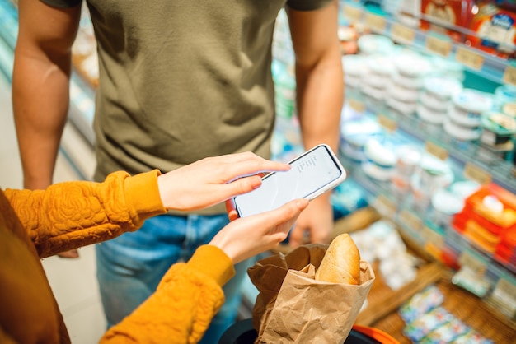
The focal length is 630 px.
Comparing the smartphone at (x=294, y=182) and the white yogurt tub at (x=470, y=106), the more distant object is the white yogurt tub.
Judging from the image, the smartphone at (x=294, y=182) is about 0.15 m long.
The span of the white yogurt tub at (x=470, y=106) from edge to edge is 0.10 m.
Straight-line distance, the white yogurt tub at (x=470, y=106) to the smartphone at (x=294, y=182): 0.57 m.
